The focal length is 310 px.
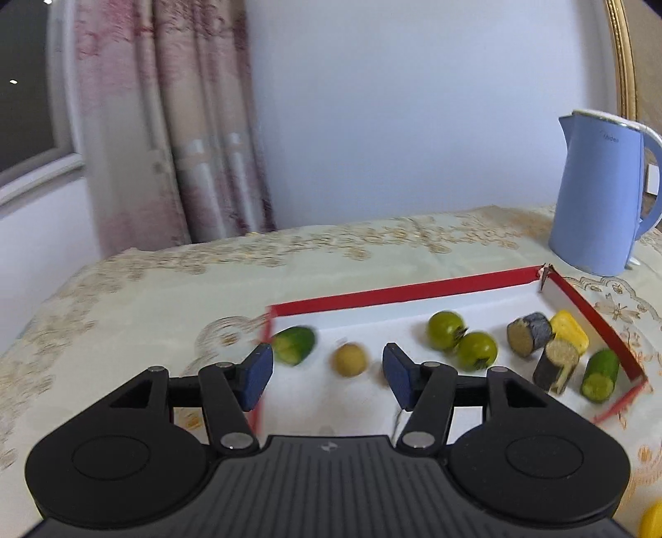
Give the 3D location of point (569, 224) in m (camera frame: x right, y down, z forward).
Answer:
(0.355, -0.074, 0.351)

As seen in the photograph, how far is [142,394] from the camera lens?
0.080 metres

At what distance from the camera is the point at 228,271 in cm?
43.4

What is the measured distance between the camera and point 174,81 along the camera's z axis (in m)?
0.609

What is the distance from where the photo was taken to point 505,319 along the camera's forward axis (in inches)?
11.01

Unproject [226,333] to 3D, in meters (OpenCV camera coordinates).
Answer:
(-0.112, 0.063, 0.319)

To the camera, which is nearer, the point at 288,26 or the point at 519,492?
the point at 519,492

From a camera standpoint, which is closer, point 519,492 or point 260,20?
point 519,492

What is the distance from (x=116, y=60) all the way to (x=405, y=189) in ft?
3.335

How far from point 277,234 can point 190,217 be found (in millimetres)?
407

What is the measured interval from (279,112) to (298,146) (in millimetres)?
159

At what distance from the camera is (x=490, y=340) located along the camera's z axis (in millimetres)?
224

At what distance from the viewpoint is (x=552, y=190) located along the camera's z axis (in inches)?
35.32

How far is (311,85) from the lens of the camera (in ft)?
3.203

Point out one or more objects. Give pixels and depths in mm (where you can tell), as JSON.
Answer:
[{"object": "yellow chunk", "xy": [571, 331], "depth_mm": 217}, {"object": "red-rimmed white tray", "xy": [414, 290], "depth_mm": 302}, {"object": "blue kettle", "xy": [600, 199]}, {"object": "round brown fruit", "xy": [350, 359], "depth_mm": 237}]

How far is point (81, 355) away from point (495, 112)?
1.198 meters

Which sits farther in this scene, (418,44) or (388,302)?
(418,44)

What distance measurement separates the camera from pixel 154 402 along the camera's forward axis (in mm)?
72
